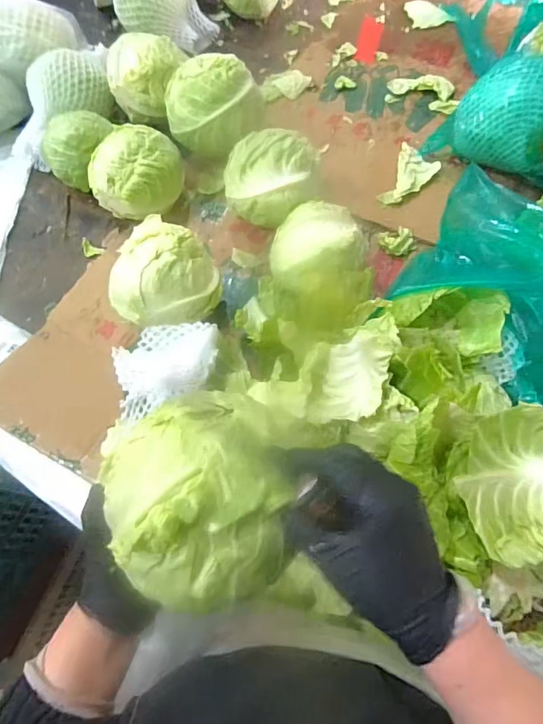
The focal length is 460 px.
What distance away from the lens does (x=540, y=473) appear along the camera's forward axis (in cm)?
51.6

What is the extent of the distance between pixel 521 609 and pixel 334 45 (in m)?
1.009

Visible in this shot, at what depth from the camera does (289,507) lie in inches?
11.85

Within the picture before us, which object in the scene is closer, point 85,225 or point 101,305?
point 101,305

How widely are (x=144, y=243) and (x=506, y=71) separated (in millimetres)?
589

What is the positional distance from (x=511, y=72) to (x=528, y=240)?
28.3cm

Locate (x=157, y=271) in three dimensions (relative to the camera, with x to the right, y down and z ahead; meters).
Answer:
(-0.140, -0.112, 0.572)

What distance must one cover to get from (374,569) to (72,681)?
26.0cm

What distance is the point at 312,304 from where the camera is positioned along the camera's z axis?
21.96 inches

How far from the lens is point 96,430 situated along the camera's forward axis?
2.059 ft

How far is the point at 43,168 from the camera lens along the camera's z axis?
2.684 feet

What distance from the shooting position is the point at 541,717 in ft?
0.903

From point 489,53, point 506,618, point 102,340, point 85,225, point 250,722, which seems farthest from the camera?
point 489,53

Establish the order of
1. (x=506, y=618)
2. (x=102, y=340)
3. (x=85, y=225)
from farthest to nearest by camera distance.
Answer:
(x=85, y=225), (x=102, y=340), (x=506, y=618)

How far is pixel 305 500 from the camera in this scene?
0.976 feet

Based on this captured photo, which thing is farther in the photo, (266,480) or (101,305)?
(101,305)

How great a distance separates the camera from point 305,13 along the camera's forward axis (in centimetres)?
96.6

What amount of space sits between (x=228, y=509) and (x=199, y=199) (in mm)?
606

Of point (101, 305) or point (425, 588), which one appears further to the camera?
point (101, 305)

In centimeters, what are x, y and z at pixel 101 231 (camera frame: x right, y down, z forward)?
(-28.3, -21.9, 77.2)

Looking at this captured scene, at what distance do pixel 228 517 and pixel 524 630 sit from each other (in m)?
0.413

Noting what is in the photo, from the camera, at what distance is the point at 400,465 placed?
1.626 feet

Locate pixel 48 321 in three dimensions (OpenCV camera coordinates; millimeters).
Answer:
(-331, -62, 702)
